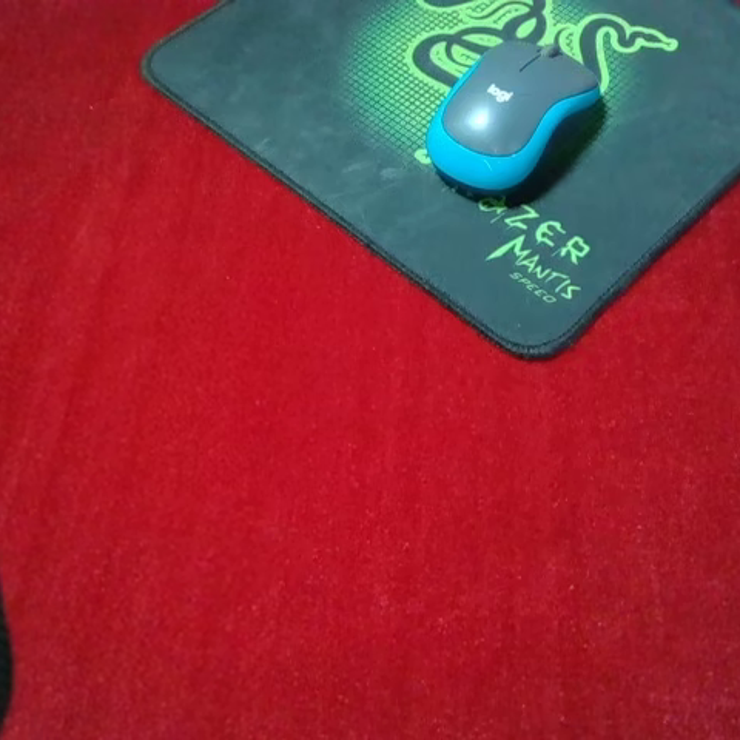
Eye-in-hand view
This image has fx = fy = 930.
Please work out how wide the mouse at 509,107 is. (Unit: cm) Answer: Roughly 5.2 cm.
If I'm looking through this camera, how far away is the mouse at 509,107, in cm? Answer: Roughly 42.0 cm.
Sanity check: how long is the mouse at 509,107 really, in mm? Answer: Roughly 82 mm.
